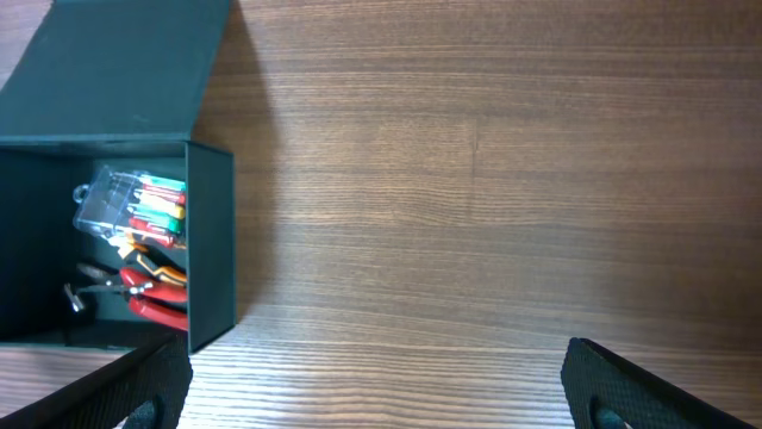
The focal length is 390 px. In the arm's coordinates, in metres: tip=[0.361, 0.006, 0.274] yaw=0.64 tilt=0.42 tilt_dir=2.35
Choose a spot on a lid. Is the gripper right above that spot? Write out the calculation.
Lid: at (107, 82)
Spot straight below the gripper: (397, 246)
Offset right in the image ~ -0.261 m
Offset up in the image ~ 0.150 m
Image right, in the arm's axes = (cos(yaw), sin(yaw)) = (cos(0.64), sin(0.64)) = (0.802, 0.597)
Image up, in the arm's axes = (-sin(yaw), cos(yaw)) = (-0.597, 0.802)
Move = offset right * image right + offset up * image up = -0.261 * (0.802, 0.597) + 0.150 * (-0.597, 0.802) = (-0.299, -0.036) m
Target = tip + move = (0.361, 0.006) + (-0.299, -0.036) = (0.062, -0.030) m
Length of the move = sqrt((-0.299)**2 + (-0.036)**2) = 0.301 m
Lined up (within 0.02 m)? 0.301 >= 0.02, so no
